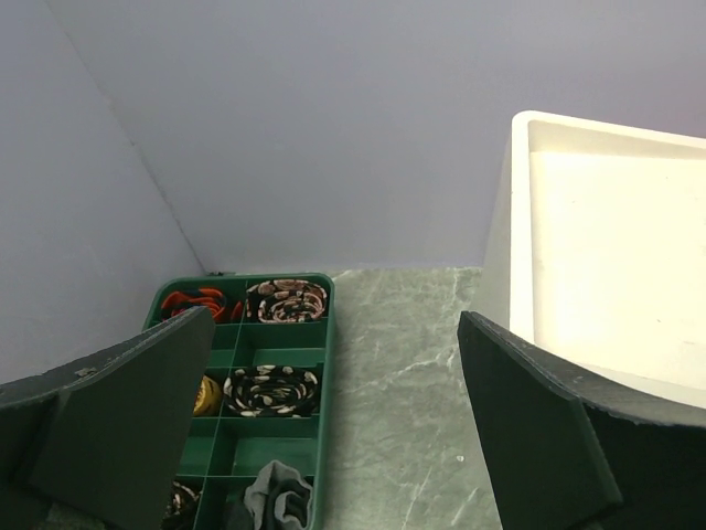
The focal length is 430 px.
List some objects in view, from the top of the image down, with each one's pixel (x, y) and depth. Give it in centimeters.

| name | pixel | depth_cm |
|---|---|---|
| white plastic bin | [596, 256] | 33.0 |
| black patterned rolled belt | [285, 300] | 57.6 |
| black patterned rolled belt | [261, 391] | 51.0 |
| green compartment tray | [224, 453] | 47.6 |
| gray cloth | [278, 498] | 40.2 |

